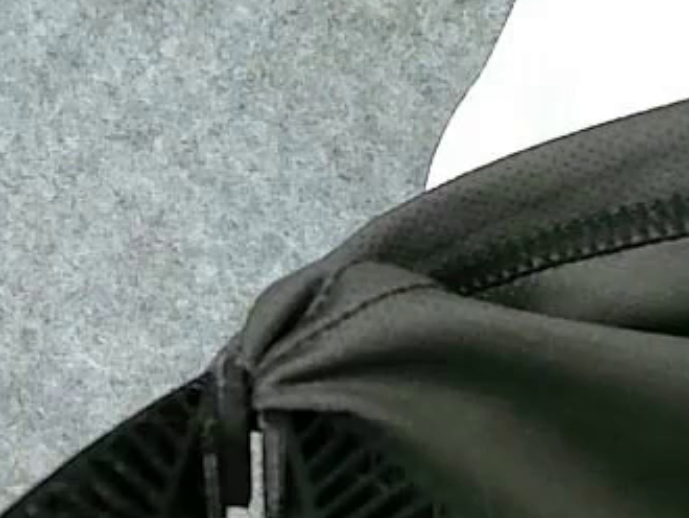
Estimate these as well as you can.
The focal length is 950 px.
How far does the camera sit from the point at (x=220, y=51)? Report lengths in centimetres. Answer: 24.7
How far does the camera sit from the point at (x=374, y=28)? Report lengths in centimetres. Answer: 23.6
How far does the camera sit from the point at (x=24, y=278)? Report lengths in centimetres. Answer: 26.0
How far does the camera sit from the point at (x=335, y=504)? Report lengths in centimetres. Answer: 10.2
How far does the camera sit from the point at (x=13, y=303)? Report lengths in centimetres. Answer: 26.0
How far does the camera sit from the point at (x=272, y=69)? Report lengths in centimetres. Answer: 24.3
